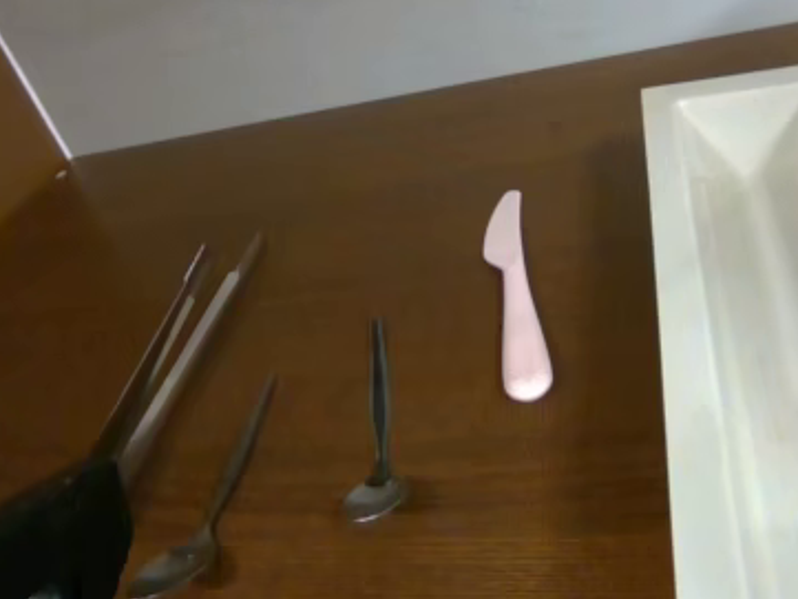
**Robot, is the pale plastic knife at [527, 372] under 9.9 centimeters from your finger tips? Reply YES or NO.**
NO.

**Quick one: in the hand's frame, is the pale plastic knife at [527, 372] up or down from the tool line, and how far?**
Down 12.1 centimeters.

